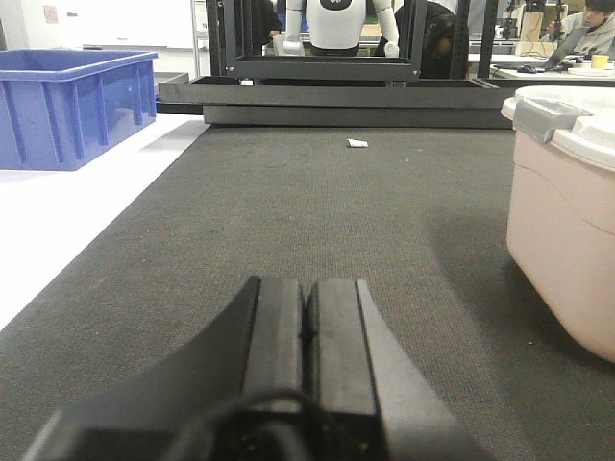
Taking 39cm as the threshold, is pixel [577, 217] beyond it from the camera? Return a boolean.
false

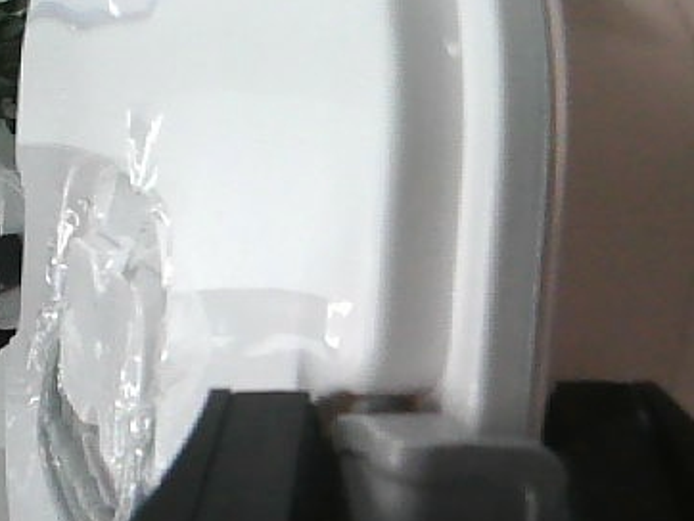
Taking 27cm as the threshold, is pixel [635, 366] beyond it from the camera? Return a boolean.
false

